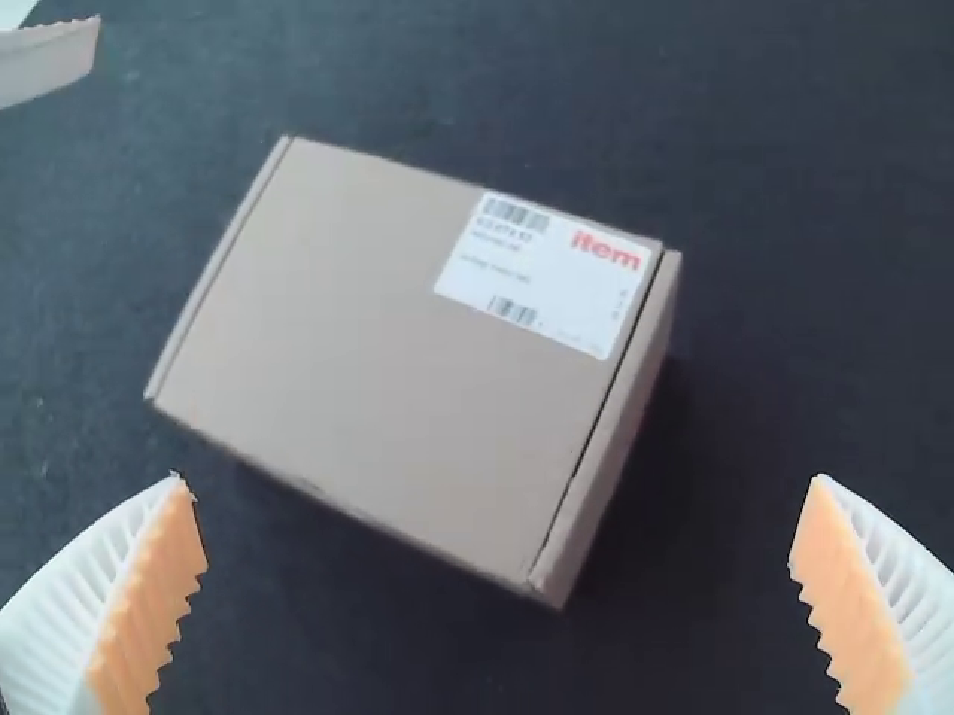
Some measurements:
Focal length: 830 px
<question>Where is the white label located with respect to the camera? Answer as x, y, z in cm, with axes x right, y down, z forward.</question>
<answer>(2.0, -3.4, 28.9)</answer>
